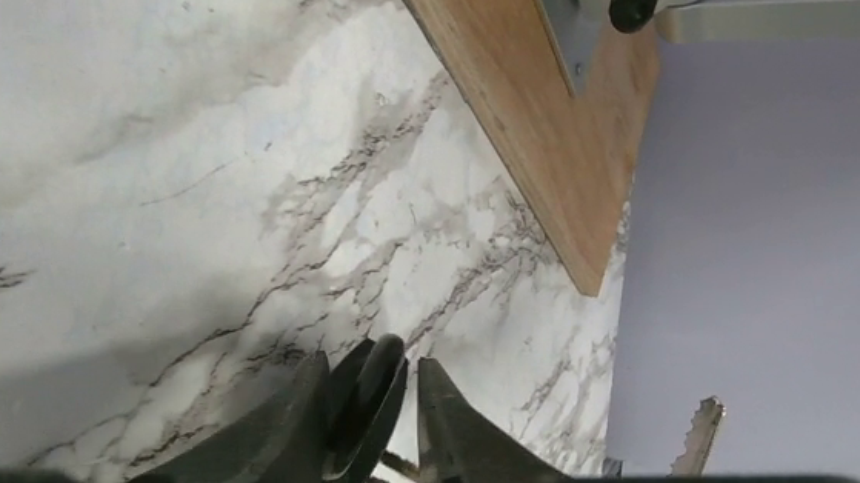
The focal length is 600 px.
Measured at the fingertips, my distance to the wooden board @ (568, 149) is 10.6 inches.
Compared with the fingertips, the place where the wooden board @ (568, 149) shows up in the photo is higher.
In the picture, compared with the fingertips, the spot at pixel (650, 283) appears higher.
